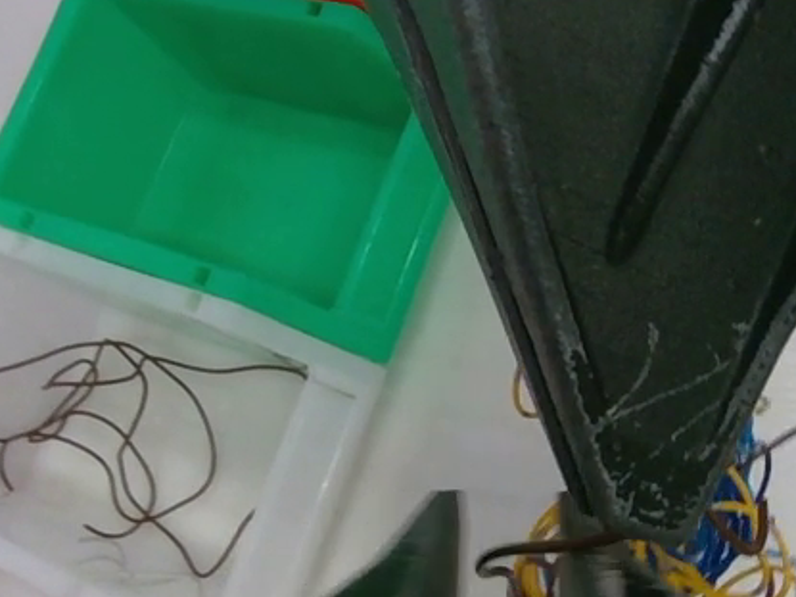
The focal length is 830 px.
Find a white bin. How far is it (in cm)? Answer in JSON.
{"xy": [29, 296], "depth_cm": 36.1}
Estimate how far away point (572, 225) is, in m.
0.086
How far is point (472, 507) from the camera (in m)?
0.341
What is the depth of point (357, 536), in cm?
35.0
